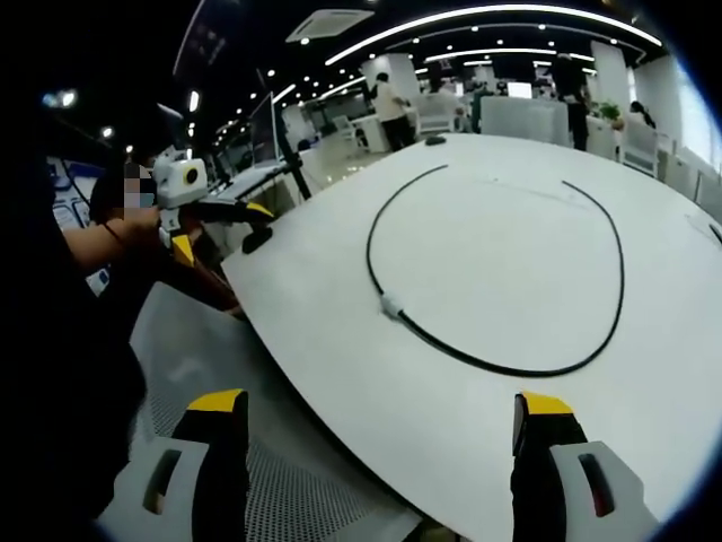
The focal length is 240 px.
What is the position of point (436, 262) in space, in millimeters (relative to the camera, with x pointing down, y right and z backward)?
(-27, 95, -343)

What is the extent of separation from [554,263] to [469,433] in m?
0.26

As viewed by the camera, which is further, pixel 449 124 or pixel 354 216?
pixel 449 124

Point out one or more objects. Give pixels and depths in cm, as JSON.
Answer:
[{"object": "gland", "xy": [392, 306], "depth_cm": 28.6}]

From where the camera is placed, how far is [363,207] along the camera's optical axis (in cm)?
55.5

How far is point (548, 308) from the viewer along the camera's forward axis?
0.744 ft

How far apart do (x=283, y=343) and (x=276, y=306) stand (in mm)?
86

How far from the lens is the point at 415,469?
0.16 m

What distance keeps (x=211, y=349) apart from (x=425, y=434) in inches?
11.65

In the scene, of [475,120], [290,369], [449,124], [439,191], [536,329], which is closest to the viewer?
[536,329]

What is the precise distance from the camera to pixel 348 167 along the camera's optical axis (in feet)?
12.42

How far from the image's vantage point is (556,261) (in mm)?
271

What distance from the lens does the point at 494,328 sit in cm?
23.7

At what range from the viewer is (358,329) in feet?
0.96

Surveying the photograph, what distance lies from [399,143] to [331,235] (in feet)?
11.32

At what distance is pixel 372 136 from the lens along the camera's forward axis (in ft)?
12.09

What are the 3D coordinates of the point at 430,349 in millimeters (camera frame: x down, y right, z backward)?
(74, 63, -245)

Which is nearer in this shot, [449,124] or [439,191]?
[439,191]
